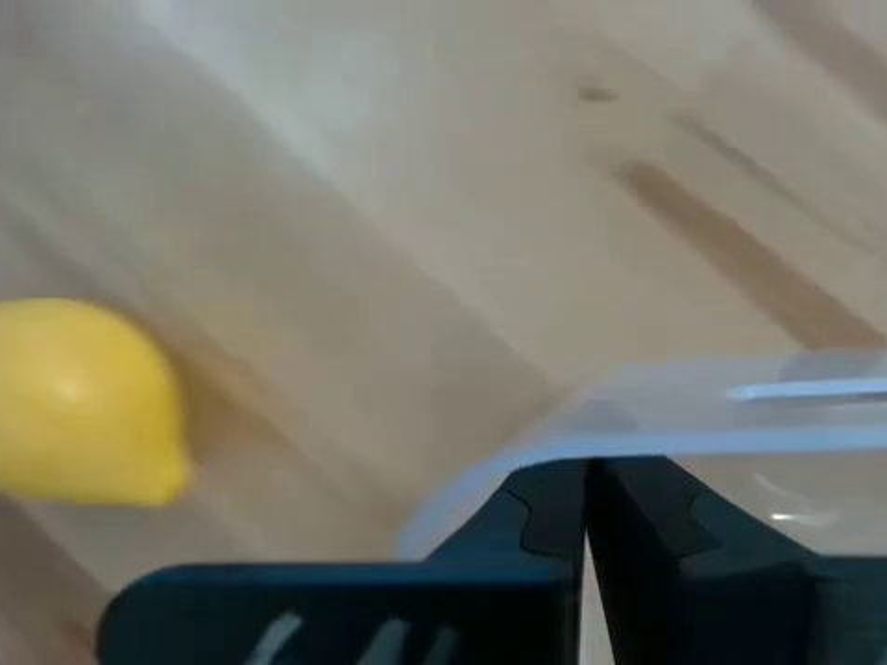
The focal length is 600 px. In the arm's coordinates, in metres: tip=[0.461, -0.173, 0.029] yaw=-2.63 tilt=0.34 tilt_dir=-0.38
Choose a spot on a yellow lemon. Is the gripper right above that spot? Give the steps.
Yellow lemon: at (52, 386)
Where the gripper would land: (605, 398)
Offset right in the image ~ -0.108 m
Offset up in the image ~ 0.006 m
Image right, in the arm's axes = (cos(yaw), sin(yaw)) = (cos(-2.63), sin(-2.63)) = (-0.872, -0.490)
Image up, in the arm's axes = (-sin(yaw), cos(yaw)) = (0.490, -0.872)
Move = offset right * image right + offset up * image up = -0.108 * (-0.872, -0.490) + 0.006 * (0.490, -0.872) = (0.097, 0.048) m
Goal = tip + move = (0.461, -0.173) + (0.097, 0.048) = (0.558, -0.125) m
Distance to move = sqrt(0.097**2 + 0.048**2) = 0.108 m
Lined up (within 0.02 m)? 0.108 >= 0.02, so no
